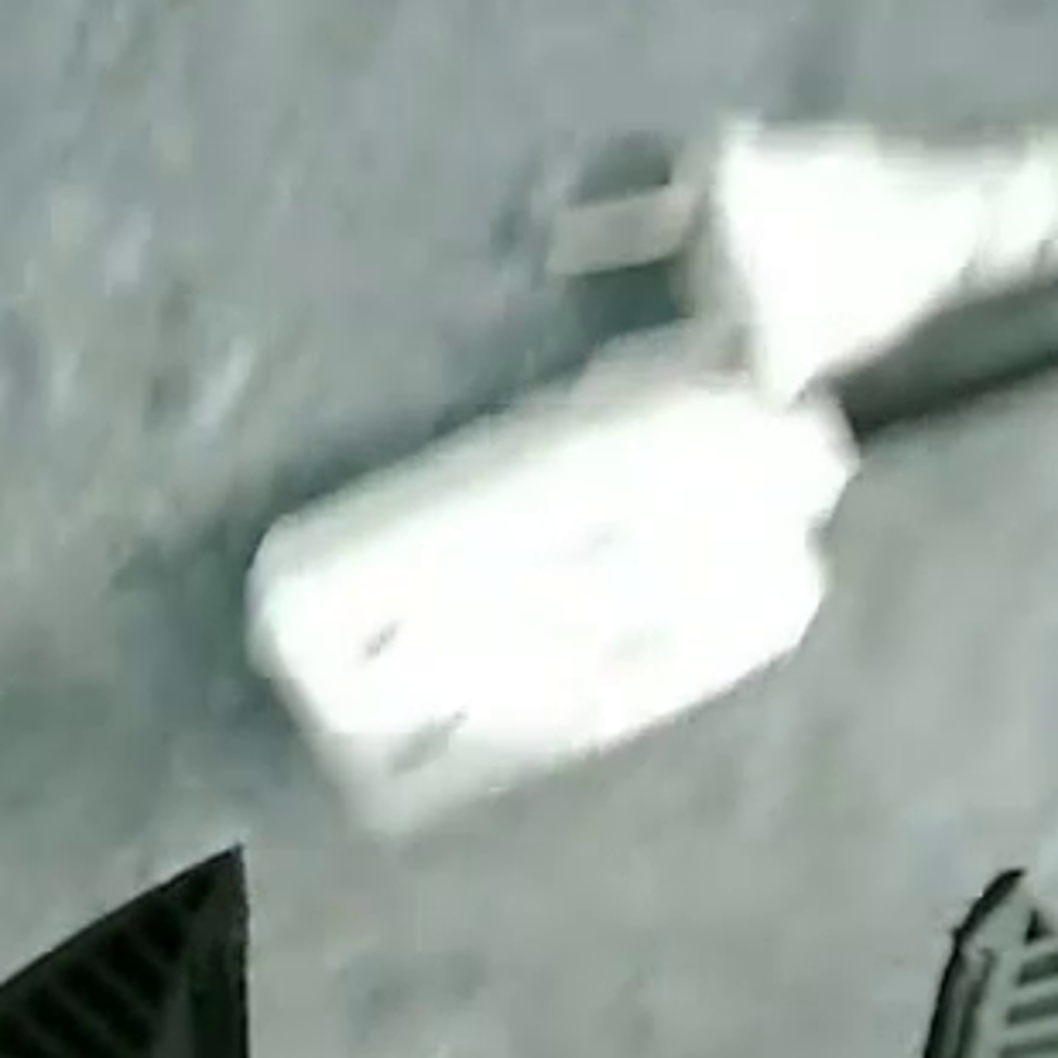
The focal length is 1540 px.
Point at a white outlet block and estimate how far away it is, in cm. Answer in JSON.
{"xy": [594, 559], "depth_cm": 14.8}
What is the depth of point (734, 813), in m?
0.173
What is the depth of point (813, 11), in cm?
13.9
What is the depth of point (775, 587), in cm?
14.9
